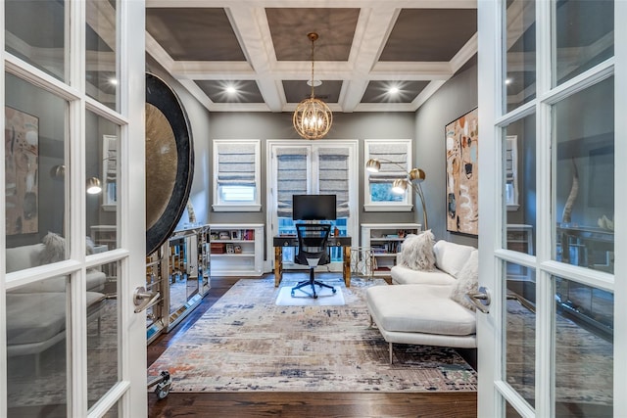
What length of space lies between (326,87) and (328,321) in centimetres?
332

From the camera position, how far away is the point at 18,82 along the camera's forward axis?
54 centimetres

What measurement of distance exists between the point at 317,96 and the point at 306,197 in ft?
5.42

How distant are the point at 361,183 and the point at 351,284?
1.81 meters

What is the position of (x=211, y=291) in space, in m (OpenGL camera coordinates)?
(-1.49, -1.20, -4.34)

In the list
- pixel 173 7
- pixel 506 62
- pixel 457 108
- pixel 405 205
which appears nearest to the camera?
pixel 506 62

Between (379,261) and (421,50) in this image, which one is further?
(379,261)

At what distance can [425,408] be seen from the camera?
1766mm

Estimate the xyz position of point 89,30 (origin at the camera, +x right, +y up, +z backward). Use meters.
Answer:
(-0.53, 0.43, -0.71)

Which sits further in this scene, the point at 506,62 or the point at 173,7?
the point at 173,7

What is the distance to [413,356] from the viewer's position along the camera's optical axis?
2.36m

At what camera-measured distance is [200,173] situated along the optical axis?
486 cm

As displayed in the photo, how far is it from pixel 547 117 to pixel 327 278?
4.55 meters

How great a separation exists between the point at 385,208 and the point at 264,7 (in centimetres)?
369

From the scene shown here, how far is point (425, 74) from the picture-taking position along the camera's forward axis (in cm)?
381

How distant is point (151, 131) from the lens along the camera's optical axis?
1428mm

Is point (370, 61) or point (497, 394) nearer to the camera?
point (497, 394)

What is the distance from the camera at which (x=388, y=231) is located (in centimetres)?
536

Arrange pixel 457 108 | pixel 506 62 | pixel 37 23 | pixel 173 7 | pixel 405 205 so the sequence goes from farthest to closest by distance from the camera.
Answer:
pixel 405 205
pixel 457 108
pixel 173 7
pixel 506 62
pixel 37 23

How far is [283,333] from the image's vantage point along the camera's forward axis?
111 inches

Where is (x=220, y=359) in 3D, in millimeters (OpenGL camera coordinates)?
(-721, -1175, -2318)

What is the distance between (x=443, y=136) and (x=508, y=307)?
12.3 feet

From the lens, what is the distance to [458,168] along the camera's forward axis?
366cm
